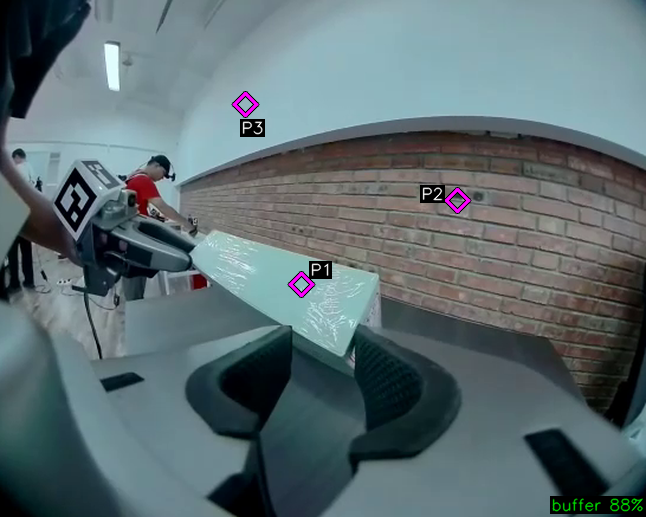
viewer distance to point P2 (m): 0.518
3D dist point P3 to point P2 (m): 1.530
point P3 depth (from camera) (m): 1.006
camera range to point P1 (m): 0.121
